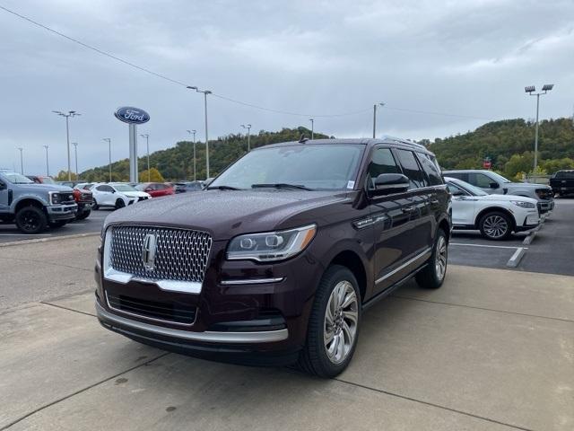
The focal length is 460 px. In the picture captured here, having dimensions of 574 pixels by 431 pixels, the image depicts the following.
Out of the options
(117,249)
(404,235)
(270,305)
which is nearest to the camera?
(270,305)

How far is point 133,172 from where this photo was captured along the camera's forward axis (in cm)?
3222

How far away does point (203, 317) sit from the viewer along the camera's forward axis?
2789 millimetres

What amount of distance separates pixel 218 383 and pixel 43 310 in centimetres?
283

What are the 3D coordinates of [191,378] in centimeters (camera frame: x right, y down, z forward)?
(-71, 121, 340)

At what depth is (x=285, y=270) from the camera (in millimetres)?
2789

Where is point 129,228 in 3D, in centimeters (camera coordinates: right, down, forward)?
(-110, 9, 322)

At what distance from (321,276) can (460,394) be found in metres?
1.25

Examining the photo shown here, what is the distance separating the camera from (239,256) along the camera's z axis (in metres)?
2.79

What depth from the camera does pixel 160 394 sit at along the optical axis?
315 cm

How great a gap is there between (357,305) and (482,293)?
2.89 m

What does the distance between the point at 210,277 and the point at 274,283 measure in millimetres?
397

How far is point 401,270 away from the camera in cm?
448

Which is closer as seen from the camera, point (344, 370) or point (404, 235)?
point (344, 370)

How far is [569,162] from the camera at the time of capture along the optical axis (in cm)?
5159

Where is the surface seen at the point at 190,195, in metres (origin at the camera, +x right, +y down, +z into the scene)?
(-0.84, -0.18, 3.99)

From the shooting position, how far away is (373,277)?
3818 mm

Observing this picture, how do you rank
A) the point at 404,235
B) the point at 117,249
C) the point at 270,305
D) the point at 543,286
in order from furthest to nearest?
the point at 543,286
the point at 404,235
the point at 117,249
the point at 270,305

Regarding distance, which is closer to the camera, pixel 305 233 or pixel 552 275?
pixel 305 233

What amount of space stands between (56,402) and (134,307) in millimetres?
800

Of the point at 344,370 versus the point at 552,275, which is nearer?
the point at 344,370

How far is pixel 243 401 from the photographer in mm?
3041

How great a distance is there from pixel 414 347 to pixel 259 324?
5.93ft
